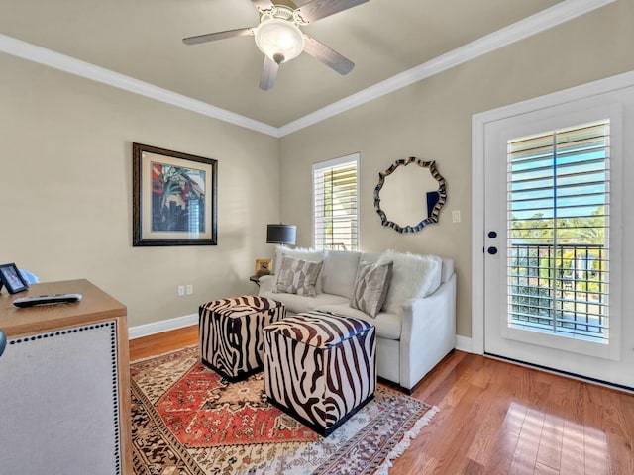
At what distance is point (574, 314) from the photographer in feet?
6.70

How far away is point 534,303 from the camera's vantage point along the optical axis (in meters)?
2.21

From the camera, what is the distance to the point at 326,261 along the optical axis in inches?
121

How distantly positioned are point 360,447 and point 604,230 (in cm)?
208

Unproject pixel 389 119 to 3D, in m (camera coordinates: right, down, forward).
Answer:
(0.77, -1.26, 3.07)

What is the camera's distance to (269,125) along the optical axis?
4.16m

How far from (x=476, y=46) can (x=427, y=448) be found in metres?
2.94

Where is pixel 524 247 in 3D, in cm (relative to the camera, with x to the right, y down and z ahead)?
(161, 8, 224)

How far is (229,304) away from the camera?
7.55 feet

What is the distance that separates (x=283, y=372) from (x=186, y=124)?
9.95 ft

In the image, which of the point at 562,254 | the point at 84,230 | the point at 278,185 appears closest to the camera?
the point at 562,254

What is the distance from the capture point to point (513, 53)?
2.29 metres

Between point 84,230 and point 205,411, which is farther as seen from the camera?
point 84,230

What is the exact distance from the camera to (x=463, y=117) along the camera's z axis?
2.56m

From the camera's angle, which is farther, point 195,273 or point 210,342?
point 195,273

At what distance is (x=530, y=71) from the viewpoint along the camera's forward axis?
7.29 ft

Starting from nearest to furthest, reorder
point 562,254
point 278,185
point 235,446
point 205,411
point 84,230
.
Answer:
point 235,446 < point 205,411 < point 562,254 < point 84,230 < point 278,185

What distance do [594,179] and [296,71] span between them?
8.46 ft

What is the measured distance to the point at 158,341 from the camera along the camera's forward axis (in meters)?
2.90

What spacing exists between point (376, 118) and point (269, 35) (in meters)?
1.69

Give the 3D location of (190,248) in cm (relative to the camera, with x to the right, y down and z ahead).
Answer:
(-150, 14, 343)

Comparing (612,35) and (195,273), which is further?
(195,273)

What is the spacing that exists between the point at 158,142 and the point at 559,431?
159 inches
